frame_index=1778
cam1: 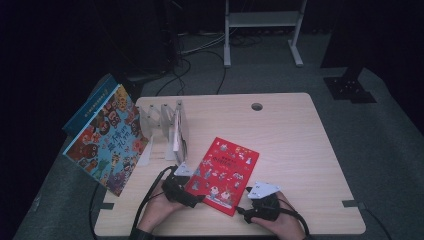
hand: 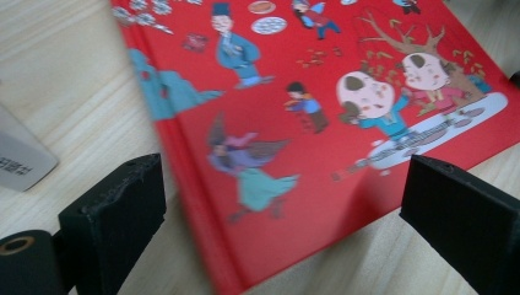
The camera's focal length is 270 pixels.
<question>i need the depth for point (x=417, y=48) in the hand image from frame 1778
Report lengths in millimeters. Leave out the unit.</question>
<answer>134</answer>
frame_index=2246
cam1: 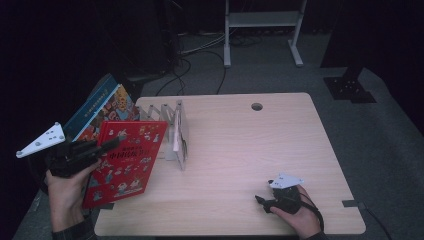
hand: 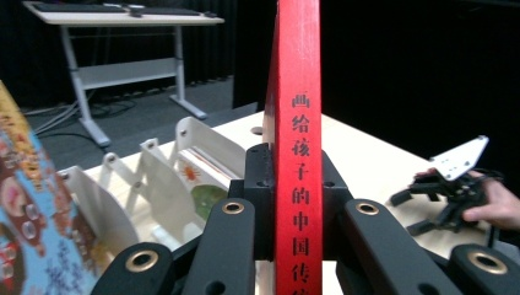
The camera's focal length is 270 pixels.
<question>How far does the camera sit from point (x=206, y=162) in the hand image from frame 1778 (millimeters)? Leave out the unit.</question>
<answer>98</answer>
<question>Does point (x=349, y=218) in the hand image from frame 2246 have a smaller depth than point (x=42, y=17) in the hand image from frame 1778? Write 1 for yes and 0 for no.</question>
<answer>1</answer>
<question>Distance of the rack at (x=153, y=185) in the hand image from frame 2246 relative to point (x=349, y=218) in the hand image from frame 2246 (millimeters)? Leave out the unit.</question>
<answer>328</answer>
